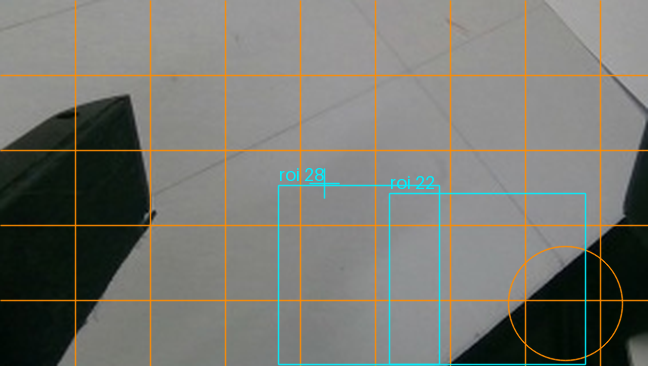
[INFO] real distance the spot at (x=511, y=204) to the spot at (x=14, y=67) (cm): 20.5
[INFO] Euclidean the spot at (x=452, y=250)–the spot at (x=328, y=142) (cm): 6.5
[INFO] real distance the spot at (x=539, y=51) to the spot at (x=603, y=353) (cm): 15.2
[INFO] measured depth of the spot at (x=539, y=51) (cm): 24.4
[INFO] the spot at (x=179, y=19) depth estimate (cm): 21.6
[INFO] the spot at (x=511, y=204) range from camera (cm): 20.5
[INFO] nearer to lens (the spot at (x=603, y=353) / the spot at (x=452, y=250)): spot at (x=452, y=250)
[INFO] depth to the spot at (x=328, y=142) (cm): 20.3
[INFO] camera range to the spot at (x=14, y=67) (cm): 19.5
